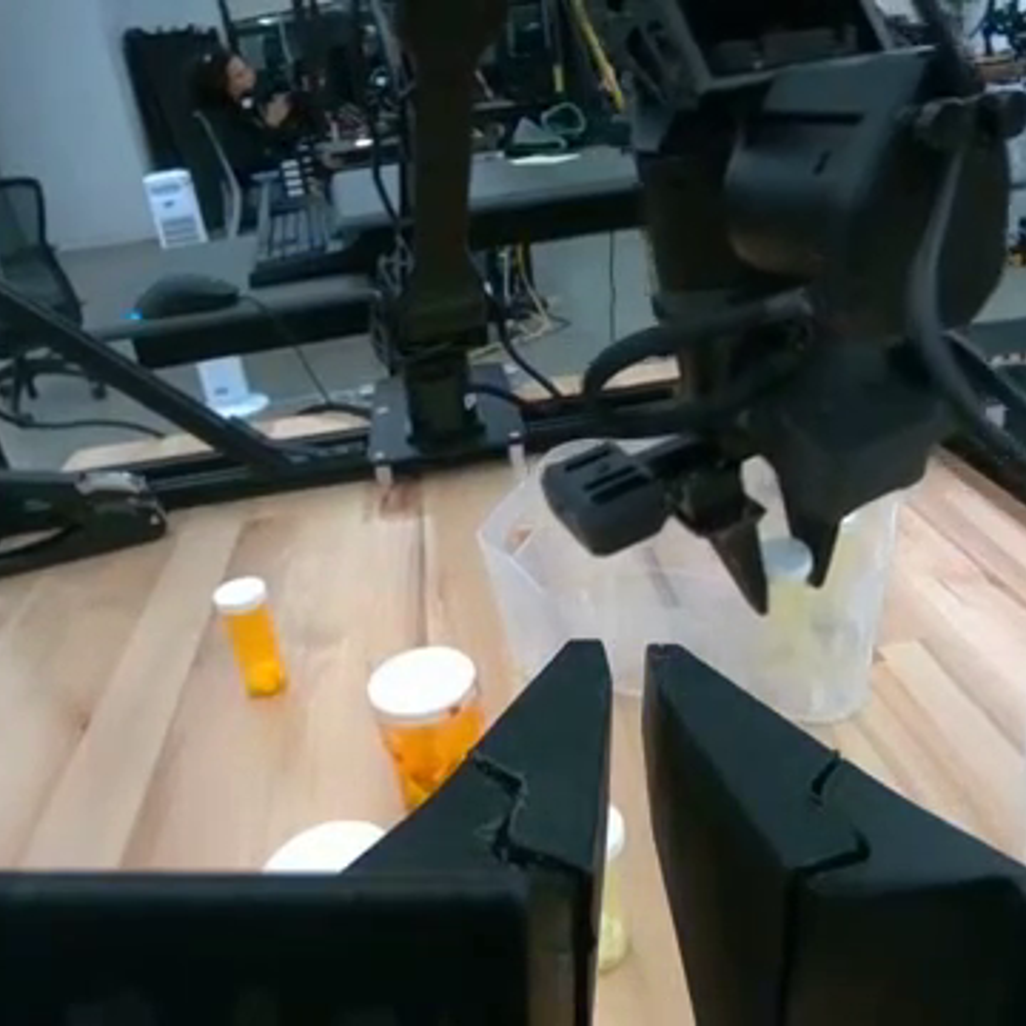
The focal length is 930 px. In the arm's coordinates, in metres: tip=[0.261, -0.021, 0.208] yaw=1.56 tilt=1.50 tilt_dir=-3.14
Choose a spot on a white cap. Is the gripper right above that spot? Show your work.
White cap: pixel (423, 682)
Where the gripper would land: below the image
Gap right in the image ~ -0.078 m
Gap up in the image ~ 0.222 m
Image right, in the arm's axes = (cos(yaw), sin(yaw)) = (cos(1.56), sin(1.56)) = (0.011, 1.000)
Image up, in the arm's axes = (-sin(yaw), cos(yaw)) = (-1.000, 0.011)
Move = gap right * image right + gap up * image up = -0.078 * (0.011, 1.000) + 0.222 * (-1.000, 0.011) = (-0.223, -0.076) m
Target = tip + move = (0.261, -0.021) + (-0.223, -0.076) = (0.038, -0.097) m
Length of the move = sqrt((-0.223)**2 + (-0.076)**2) = 0.236 m
Lined up (within 0.02 m)? 0.236 >= 0.02, so no
